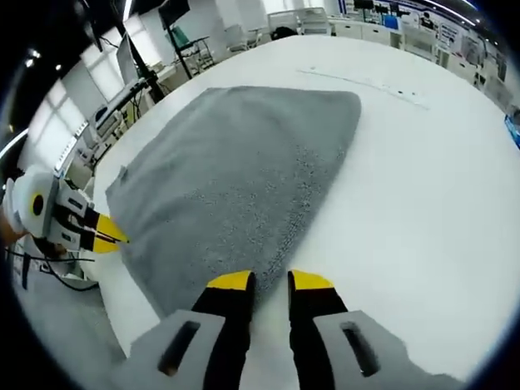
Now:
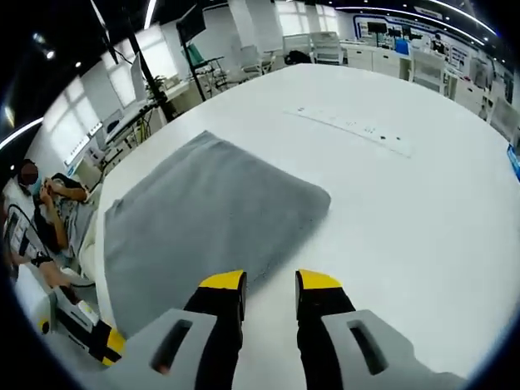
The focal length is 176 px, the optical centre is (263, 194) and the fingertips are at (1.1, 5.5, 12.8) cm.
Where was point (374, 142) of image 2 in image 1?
[393, 95]
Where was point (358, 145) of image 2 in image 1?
[378, 98]
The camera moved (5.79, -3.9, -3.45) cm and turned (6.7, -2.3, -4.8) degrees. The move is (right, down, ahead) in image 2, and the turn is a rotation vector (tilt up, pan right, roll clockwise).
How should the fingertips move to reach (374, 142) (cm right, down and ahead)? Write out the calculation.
Match in image 1: (393, 95)
Lens distortion: too large to triangulate
Depth ~ 24.7 cm
Right of the camera ~ 18.8 cm
Down from the camera ~ -8.8 cm
From the fingertips = (right, down, depth) - fingertips = (18.8, -8.8, 24.7) - (1.1, 5.5, 12.8) = (17.7, -14.3, 11.9) cm
Would closing now pinch that exact spot? no
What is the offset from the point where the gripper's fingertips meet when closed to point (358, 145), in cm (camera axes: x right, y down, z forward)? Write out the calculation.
Match in image 1: (378, 98)
Lens distortion: too large to triangulate
Depth ~ 25.0 cm
Right of the camera ~ 15.3 cm
Down from the camera ~ -7.9 cm
From the fingertips = (right, down, depth) - fingertips = (15.3, -7.9, 25.0) - (1.1, 5.5, 12.8) = (14.2, -13.4, 12.2) cm
Would closing now pinch that exact spot? no
